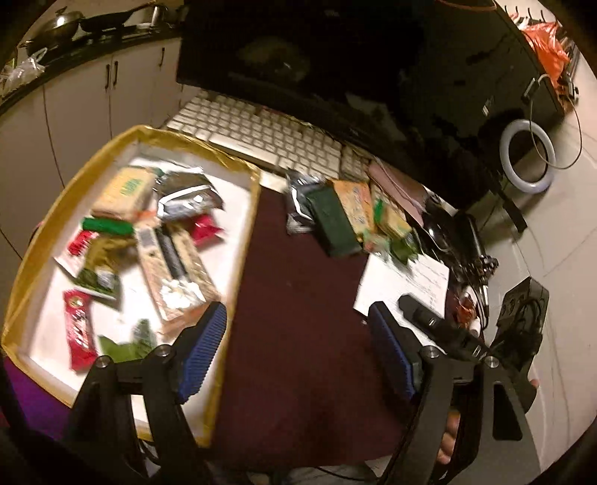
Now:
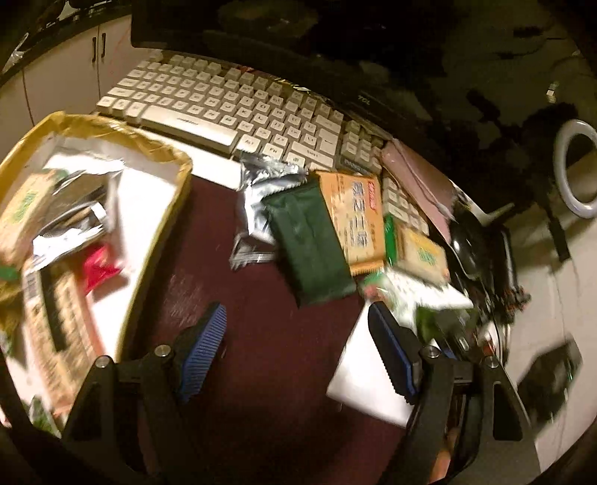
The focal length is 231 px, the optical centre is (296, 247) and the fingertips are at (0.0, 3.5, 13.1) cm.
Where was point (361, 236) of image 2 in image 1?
[361, 218]
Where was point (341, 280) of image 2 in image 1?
[353, 243]
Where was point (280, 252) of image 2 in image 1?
[316, 225]
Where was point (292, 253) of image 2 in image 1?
[324, 226]
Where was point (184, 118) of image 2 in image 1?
[241, 144]
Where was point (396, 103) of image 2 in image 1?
[378, 129]
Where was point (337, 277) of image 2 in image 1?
[350, 241]
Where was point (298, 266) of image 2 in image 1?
[328, 233]
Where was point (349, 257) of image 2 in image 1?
[356, 230]
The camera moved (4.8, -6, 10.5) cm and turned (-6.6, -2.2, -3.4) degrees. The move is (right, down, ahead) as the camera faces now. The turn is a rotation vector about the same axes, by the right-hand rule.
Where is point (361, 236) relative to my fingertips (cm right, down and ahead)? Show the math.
In image 1: (361, 218)
Lens distortion: small
With the camera's turn undone = (361, 218) rotated by (6.6, 2.2, 3.4) degrees = (375, 194)
Disparity in y = 194 - 236 = -42 px
Pixels from centre = 194 - 247 = -53 px
Depth = (focal length * move down - pixels from centre * move ahead) / disparity = (231 * (-6) - (-53) * 10.5) / (-42) = (-1386 - (-556.5)) / (-42) = -829.5 / (-42) = 19.8 cm
Right of the camera: about 5.8 cm
Down from the camera: about -1.0 cm
Offset = (right, down, depth) - fingertips = (5.8, -1.0, 19.8) - (0.0, 3.5, 13.1) = (5.8, -4.5, 6.7) cm
Between the fingers? no
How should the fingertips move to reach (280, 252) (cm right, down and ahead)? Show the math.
In image 1: (316, 225)
Lens distortion: small
With the camera's turn undone = (316, 225) rotated by (6.6, 2.2, 3.4) degrees = (328, 199)
Disparity in y = 199 - 252 = -53 px
Pixels from centre = 199 - 247 = -48 px
Depth = (focal length * move down - pixels from centre * move ahead) / disparity = (231 * (-6) - (-48) * 10.5) / (-53) = (-1386 - (-504)) / (-53) = -882 / (-53) = 16.6 cm
Right of the camera = (x - centre x) * depth / focal length = (280 - 296) * 16.6 / 231 = -1.1 cm
Down from the camera = (y - centre y) * depth / focal length = (252 - 247) * 16.6 / 231 = 0.4 cm
Offset = (right, down, depth) - fingertips = (-1.1, 0.4, 16.6) - (0.0, 3.5, 13.1) = (-1.1, -3.1, 3.5) cm
Between the fingers? no
